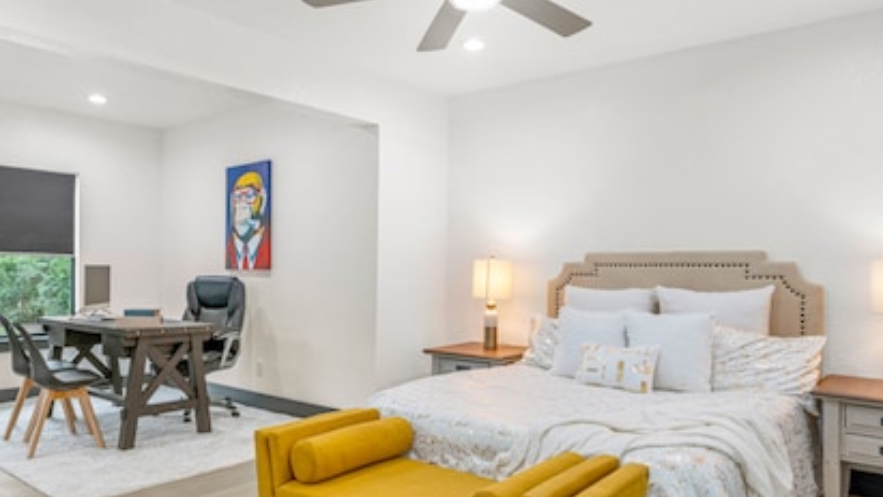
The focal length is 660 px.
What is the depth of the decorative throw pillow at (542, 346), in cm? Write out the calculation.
Edge pixels: (546, 317), (536, 368)
Real size ≈ 32.7 cm
Size in pixels = √((546 − 536)² + (368 − 317)²) = 52 px
Depth = focal length × real size / size in pixels = 660 × 32.7 / 52 = 415.0 cm
